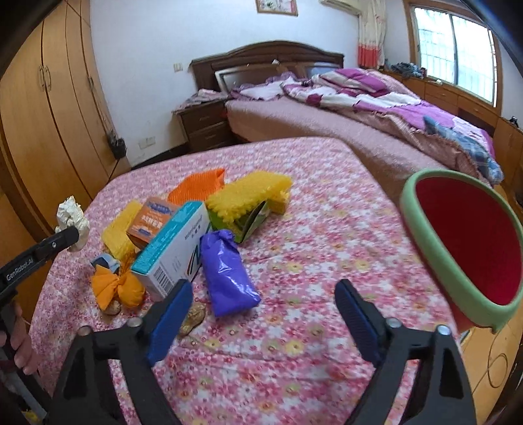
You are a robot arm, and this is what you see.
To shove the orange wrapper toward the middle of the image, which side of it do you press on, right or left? left
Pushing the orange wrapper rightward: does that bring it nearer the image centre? yes
